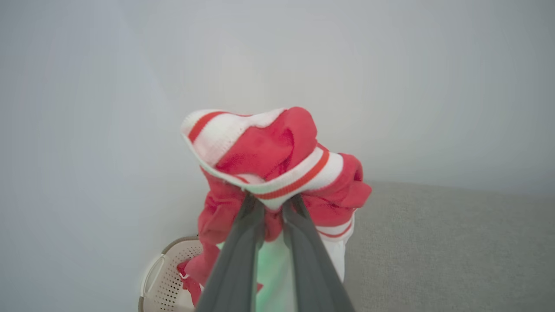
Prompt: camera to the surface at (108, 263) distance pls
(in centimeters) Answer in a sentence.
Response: The surface at (108, 263) is at a depth of 49.0cm.

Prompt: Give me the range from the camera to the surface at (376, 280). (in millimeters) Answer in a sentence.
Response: Along the camera's viewing axis, the surface at (376, 280) is 303mm out.

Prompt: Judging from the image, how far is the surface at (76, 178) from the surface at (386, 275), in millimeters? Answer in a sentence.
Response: The segment joining the surface at (76, 178) and the surface at (386, 275) has a length of 580mm.

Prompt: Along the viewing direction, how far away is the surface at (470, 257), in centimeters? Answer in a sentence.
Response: The surface at (470, 257) has a depth from the camera of 30.4cm.

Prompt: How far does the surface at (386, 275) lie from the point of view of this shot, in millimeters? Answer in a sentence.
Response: Along the camera's viewing axis, the surface at (386, 275) is 306mm out.

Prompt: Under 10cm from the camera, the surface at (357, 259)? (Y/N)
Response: N

